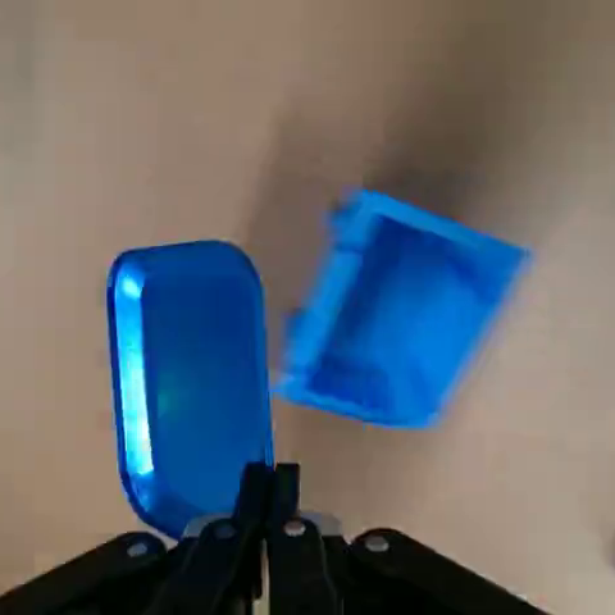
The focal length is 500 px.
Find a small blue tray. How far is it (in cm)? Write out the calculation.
Position in the image: (410, 288)
Opposite edges: (314, 286), (471, 351)
Span in pixels = √((471 - 314)² + (351 - 286)²) = 170 px
True span ≈ 12.0 cm
Depth = focal length · true span / span in pixels = 500 · 12.0 / 170 = 35.3 cm
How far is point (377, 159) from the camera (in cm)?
34.8
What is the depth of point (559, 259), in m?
0.38
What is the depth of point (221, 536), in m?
0.11
